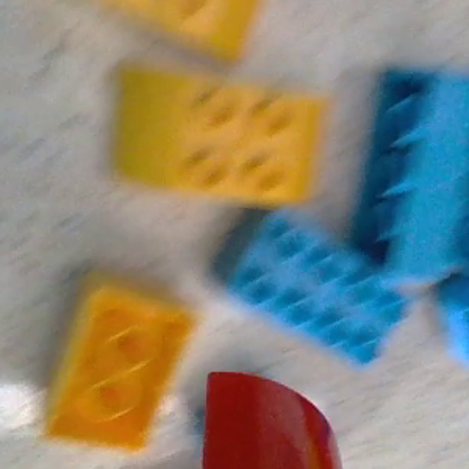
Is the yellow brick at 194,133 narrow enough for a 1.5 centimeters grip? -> no
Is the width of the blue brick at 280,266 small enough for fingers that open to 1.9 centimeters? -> no
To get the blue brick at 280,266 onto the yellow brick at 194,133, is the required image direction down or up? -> up
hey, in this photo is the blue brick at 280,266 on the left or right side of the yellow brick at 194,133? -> right
